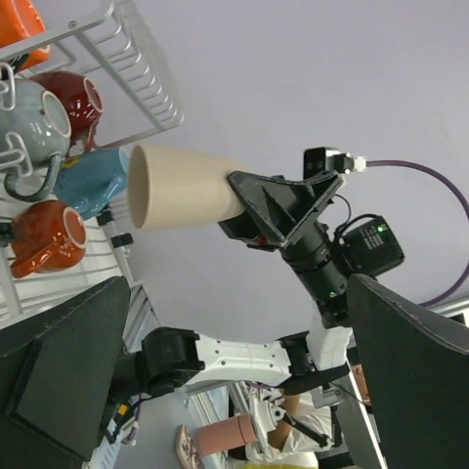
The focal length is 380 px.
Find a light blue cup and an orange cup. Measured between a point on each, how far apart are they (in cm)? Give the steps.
Light blue cup: pixel (90, 178), depth ~ 53.8 cm
Orange cup: pixel (49, 230), depth ~ 40.9 cm
Offset across the image ~ 7.5 cm
Depth offset = 53.8 - 40.9 = 12.9 cm
Straight-line distance = sqrt(offset across the image**2 + depth offset**2) = sqrt(7.5**2 + 12.9**2) = 14.9 cm
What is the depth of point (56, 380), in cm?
9.1
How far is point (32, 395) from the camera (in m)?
0.08
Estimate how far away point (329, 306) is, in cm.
47.5
